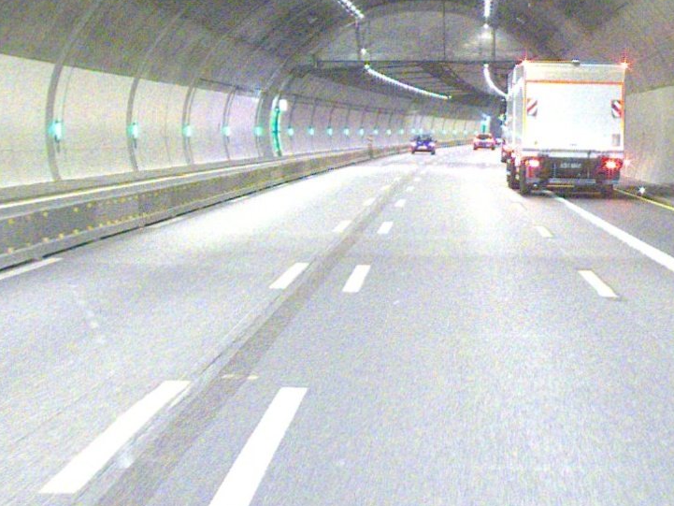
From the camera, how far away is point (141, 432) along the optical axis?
52.9 ft

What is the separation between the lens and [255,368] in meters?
20.7

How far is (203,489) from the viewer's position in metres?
13.7

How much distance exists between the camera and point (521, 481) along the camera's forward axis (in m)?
14.5

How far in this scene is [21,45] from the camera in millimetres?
68708

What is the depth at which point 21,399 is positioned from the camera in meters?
18.2

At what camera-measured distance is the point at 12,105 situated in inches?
2740

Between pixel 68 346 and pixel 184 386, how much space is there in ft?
12.7

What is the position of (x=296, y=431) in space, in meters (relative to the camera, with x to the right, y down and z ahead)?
(-0.21, 0.90, 16.42)

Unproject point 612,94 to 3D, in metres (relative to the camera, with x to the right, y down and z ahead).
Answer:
(6.77, -3.86, 78.54)

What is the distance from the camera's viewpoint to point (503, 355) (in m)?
22.4

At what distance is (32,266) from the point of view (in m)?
33.5

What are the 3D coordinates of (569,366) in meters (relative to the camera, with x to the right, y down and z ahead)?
(1.57, 0.76, 21.63)
